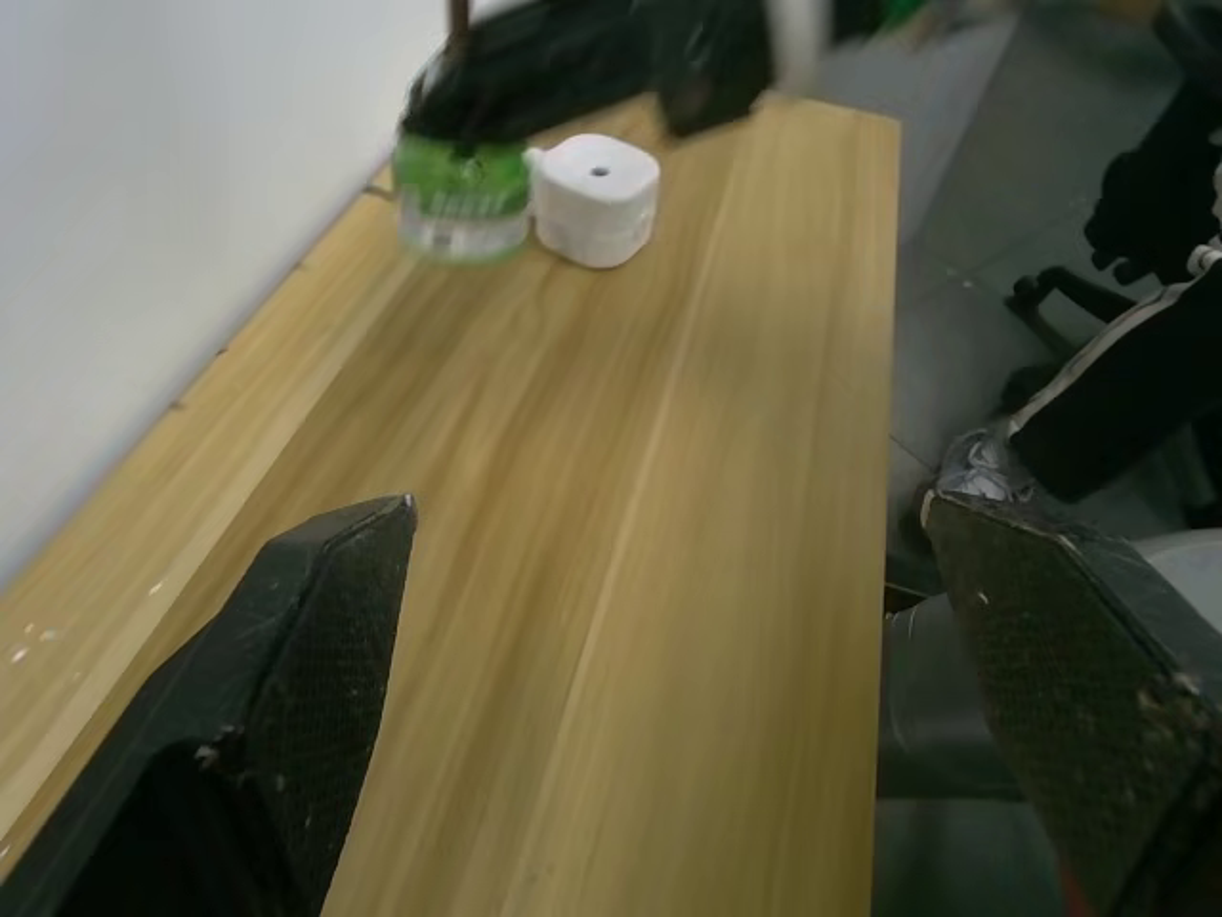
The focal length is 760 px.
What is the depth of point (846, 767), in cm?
24.3
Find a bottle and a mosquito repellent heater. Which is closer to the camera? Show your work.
Bottle: at (463, 195), depth ~ 23.2 cm
Mosquito repellent heater: at (598, 195), depth ~ 36.8 cm
Comparison: 23.2 < 36.8
Closer: bottle
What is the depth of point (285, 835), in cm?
6.3
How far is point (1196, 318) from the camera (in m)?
0.815
